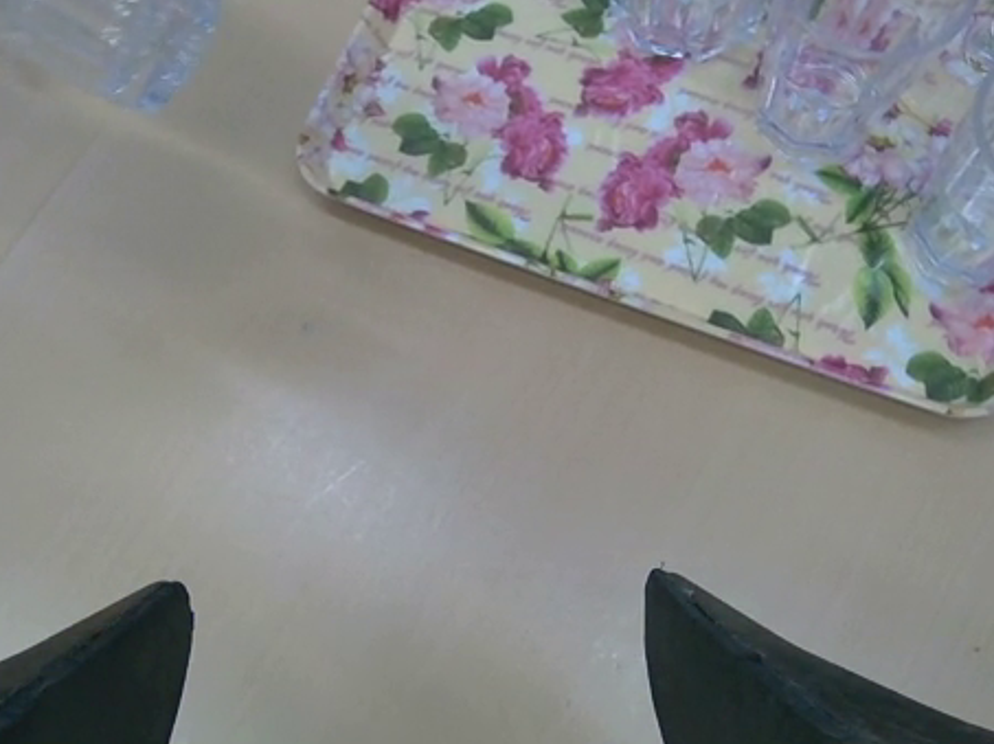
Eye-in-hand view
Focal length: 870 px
L/R offset from the gripper to the flowered tray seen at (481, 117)	right 2 centimetres
fingertip plane to the flowered tray	27 centimetres
